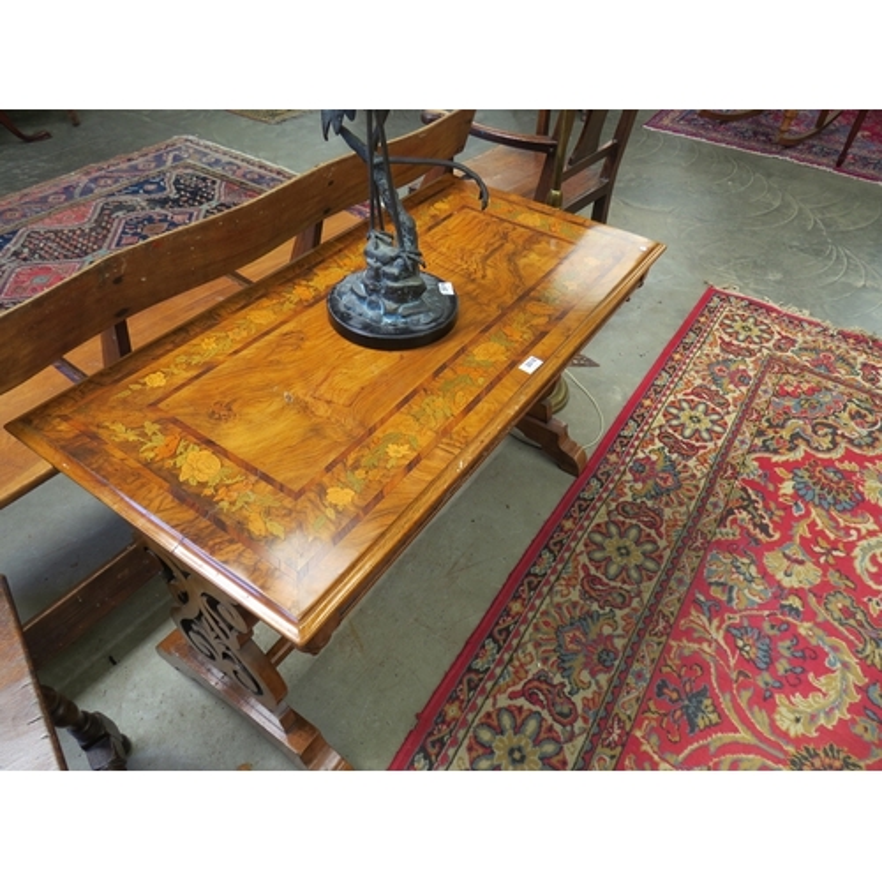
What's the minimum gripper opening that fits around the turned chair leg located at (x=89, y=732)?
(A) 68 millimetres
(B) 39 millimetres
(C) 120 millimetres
A
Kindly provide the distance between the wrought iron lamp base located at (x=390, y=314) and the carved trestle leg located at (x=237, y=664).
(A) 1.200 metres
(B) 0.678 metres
B
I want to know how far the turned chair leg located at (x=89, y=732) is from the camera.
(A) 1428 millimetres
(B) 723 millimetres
A
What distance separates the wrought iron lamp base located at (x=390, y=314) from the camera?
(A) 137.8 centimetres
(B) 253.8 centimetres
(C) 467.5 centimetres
A
